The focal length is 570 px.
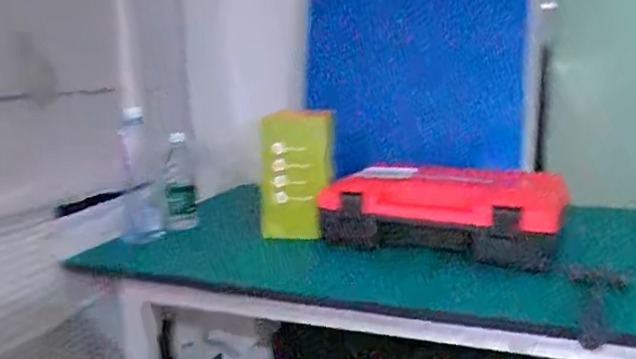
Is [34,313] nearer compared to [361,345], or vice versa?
[34,313]

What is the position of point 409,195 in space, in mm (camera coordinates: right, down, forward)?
(145, 25, 903)

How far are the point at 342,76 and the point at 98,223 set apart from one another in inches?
19.22

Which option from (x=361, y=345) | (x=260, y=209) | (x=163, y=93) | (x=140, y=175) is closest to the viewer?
(x=163, y=93)

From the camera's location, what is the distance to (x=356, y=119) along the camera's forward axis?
110.1cm

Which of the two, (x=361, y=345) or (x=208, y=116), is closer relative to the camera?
(x=208, y=116)

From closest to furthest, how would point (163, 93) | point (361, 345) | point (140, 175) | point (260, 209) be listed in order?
point (163, 93) → point (260, 209) → point (140, 175) → point (361, 345)

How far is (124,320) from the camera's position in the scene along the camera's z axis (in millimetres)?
947

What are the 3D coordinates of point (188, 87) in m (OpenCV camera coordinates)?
(-0.202, -0.144, 0.893)

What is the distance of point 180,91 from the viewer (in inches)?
35.64

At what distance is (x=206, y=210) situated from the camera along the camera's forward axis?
1.044 metres

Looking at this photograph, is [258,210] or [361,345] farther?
[361,345]

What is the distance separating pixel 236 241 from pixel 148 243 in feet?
0.500

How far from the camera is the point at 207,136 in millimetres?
1075

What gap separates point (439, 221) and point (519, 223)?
112mm

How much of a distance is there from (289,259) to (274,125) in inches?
9.40

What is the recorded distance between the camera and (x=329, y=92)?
105.6 centimetres

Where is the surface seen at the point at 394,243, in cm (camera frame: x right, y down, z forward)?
(12.1, 10.1, 91.2)

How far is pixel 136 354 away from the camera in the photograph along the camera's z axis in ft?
3.305

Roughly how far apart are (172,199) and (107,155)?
7.55 inches

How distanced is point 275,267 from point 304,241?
79 millimetres

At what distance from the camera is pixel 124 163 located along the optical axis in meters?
1.100

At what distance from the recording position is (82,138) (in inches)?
41.73
